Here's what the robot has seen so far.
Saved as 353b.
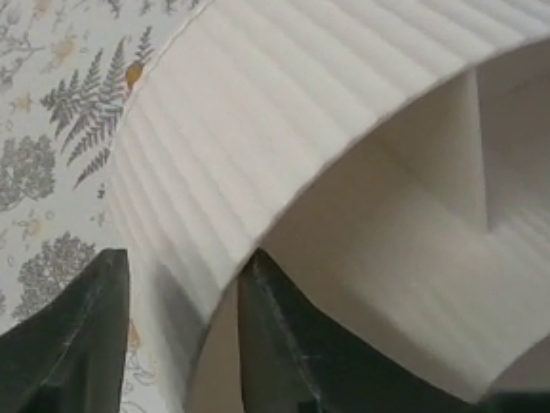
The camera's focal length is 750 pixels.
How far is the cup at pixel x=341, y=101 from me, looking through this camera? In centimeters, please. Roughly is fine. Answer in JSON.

{"answer_cm": 13}

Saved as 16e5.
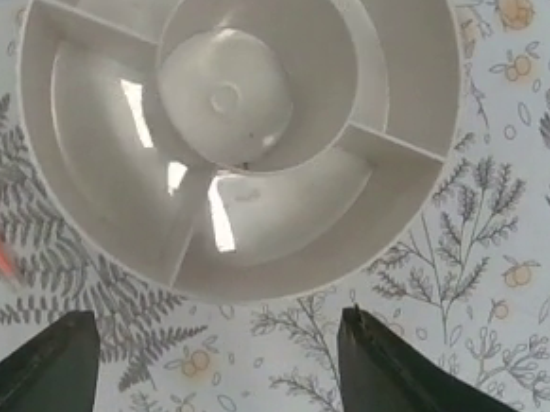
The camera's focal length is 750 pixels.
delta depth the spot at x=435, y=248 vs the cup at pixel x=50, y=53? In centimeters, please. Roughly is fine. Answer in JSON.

{"answer_cm": 10}

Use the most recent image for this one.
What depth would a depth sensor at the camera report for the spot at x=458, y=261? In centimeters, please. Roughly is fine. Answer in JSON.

{"answer_cm": 36}

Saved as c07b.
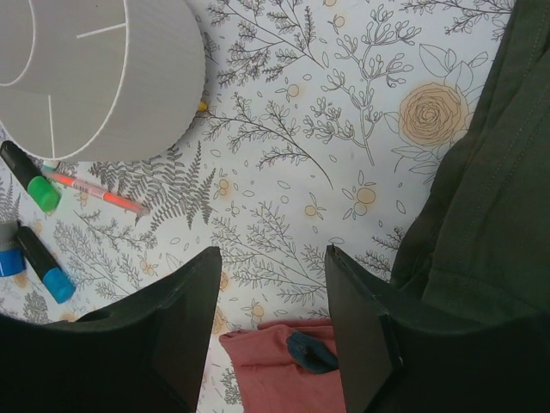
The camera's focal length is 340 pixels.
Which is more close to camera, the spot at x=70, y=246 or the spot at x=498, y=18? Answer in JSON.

{"answer": "spot at x=498, y=18"}

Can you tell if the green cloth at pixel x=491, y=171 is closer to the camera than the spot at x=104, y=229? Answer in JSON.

{"answer": true}

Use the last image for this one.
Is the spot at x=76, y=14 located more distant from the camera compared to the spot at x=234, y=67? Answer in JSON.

{"answer": false}

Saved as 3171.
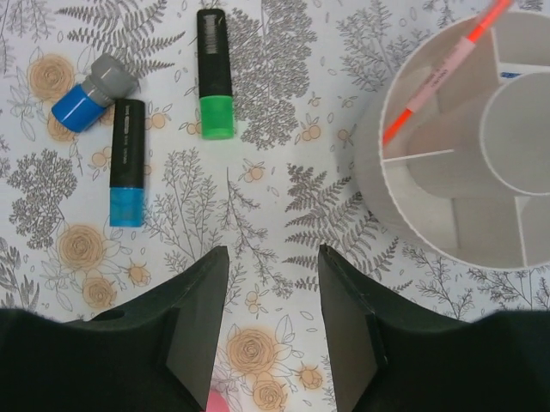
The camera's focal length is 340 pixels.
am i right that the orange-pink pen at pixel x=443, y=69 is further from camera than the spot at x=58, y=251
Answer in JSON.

{"answer": false}

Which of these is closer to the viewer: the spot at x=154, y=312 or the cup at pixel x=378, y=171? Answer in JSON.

{"answer": "spot at x=154, y=312"}

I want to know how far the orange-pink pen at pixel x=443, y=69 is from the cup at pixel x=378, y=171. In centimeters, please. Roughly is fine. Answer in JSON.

{"answer_cm": 7}

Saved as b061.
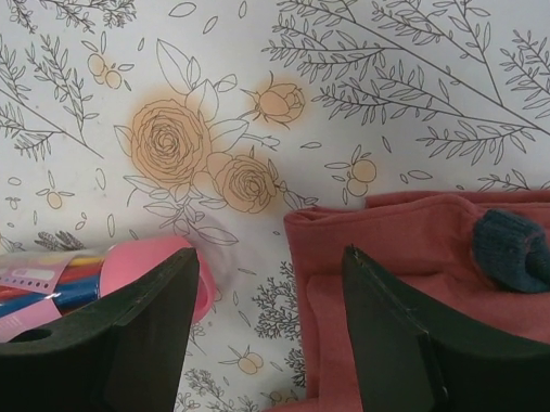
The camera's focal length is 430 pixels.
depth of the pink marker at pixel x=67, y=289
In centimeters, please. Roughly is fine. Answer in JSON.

{"answer_cm": 19}

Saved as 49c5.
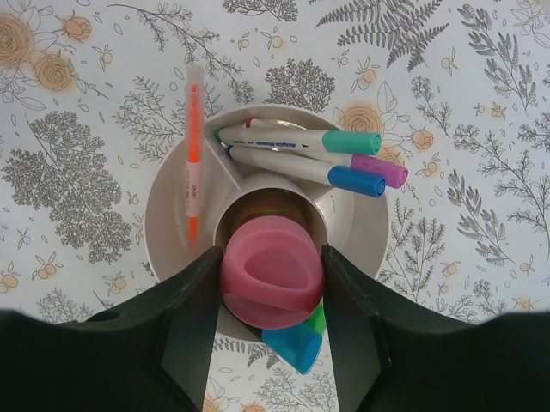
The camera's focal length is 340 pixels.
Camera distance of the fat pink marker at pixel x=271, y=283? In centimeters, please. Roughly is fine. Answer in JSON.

{"answer_cm": 13}

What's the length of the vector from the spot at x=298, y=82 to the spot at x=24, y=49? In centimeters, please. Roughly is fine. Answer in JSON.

{"answer_cm": 22}

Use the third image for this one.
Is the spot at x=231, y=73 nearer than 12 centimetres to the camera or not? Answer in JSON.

{"answer": false}

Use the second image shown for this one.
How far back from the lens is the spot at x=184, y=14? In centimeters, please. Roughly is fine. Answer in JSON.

{"answer_cm": 22}

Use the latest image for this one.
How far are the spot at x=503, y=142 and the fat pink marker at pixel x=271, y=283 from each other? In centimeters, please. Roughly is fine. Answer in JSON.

{"answer_cm": 28}

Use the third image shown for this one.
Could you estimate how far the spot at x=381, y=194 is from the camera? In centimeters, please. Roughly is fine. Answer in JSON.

{"answer_cm": 23}

